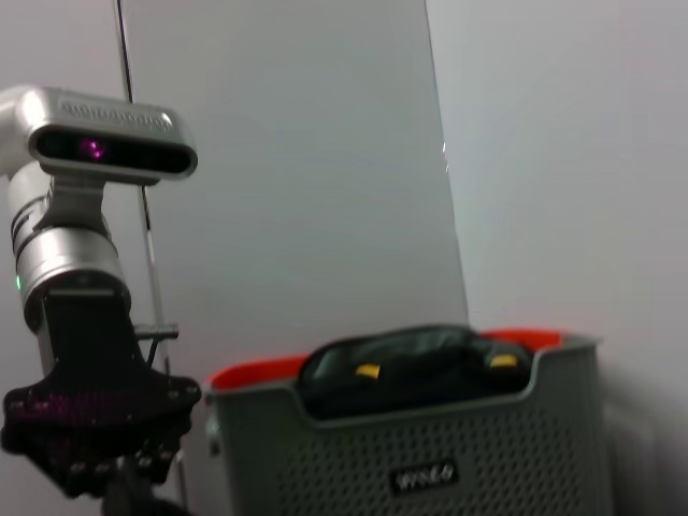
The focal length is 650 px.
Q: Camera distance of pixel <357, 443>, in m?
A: Roughly 0.528 meters
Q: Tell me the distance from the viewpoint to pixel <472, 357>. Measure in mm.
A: Roughly 578 millimeters
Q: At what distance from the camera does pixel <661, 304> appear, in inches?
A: Roughly 23.9 inches
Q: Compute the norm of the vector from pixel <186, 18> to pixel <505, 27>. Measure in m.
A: Roughly 0.373 meters
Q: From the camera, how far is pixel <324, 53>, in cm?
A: Roughly 82.7 centimeters
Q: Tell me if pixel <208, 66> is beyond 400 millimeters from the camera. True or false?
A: True
